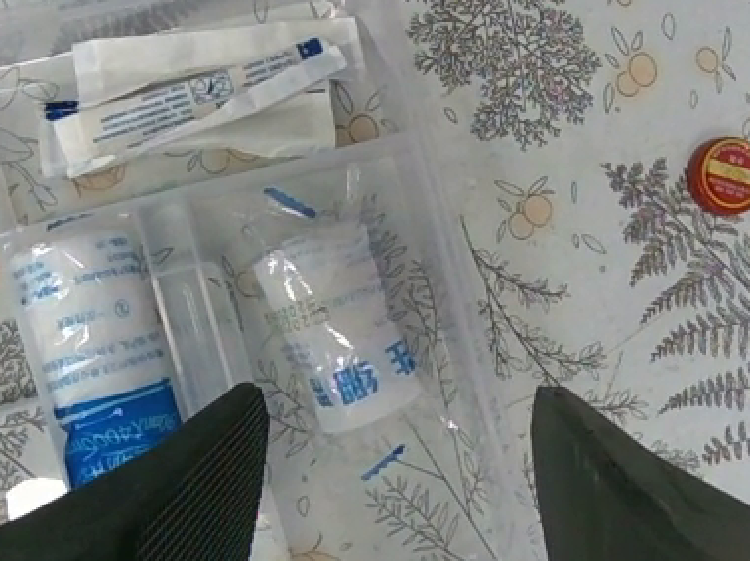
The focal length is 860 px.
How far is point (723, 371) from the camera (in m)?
0.288
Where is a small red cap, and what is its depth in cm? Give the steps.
Position in the image: (725, 169)
Endpoints: (727, 137), (727, 215)
Span in pixels = 215 − 137 = 78 px
True span ≈ 2.5 cm
Distance from the camera = focal length × true span / span in pixels = 860 × 2.5 / 78 = 27.6 cm
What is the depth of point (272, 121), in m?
0.247
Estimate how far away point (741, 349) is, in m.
0.289
